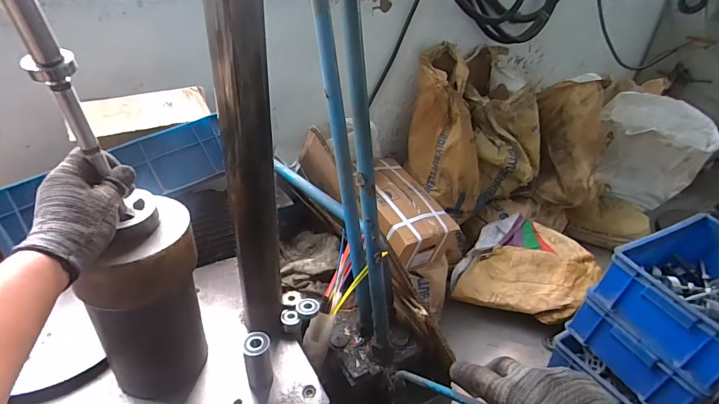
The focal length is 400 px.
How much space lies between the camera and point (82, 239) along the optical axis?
390 millimetres

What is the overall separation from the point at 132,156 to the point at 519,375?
0.741 meters

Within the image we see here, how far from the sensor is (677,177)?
5.590 ft

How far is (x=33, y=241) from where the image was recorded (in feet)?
1.206

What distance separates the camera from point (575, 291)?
128.0 centimetres

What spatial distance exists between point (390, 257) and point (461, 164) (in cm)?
69.4

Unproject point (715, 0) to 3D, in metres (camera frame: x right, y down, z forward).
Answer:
(1.678, -0.951, 1.906)

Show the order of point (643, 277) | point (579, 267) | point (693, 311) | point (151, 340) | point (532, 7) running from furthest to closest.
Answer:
point (532, 7) → point (579, 267) → point (643, 277) → point (693, 311) → point (151, 340)

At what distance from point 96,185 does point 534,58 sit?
1786 millimetres

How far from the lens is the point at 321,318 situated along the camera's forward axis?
743mm

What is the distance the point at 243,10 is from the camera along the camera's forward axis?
42.9cm

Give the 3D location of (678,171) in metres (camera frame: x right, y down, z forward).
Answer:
(1.322, -0.128, 1.676)

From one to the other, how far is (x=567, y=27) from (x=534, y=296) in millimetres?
1161

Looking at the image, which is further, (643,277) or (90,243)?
(643,277)

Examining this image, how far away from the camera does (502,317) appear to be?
4.358ft

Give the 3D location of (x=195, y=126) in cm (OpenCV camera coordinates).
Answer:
(-31.8, -14.7, 78.5)

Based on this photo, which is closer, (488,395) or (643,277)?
(488,395)

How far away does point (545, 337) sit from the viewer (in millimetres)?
1271

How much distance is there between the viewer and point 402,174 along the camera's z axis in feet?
4.441

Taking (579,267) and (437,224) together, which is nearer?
(437,224)

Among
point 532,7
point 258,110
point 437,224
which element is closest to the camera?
point 258,110

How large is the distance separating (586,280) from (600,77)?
719 millimetres

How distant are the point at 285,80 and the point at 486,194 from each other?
0.846 m
